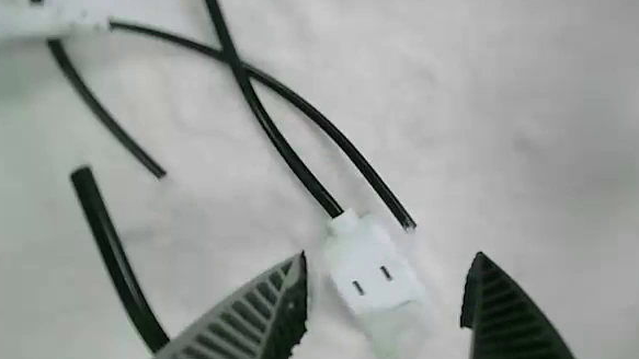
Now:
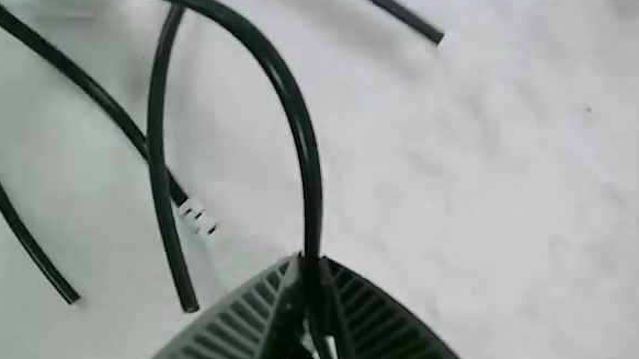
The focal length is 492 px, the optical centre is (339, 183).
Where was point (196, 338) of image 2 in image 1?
on the gripper
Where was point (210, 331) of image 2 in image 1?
on the gripper
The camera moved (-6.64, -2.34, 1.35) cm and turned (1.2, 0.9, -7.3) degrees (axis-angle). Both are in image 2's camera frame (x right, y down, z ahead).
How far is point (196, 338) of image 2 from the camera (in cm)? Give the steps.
Same point in image 1: it moves with the camera, so can't triangulate
Depth by eye: about 9.8 cm
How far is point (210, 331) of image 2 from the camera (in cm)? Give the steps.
Same point in image 1: it moves with the camera, so can't triangulate
Depth by eye: about 10.0 cm
